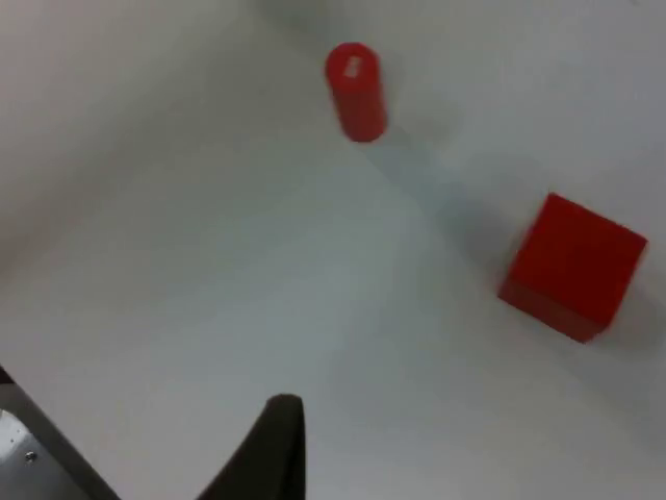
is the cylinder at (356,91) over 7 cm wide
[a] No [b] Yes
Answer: a
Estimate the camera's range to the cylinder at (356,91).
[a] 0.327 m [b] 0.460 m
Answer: a
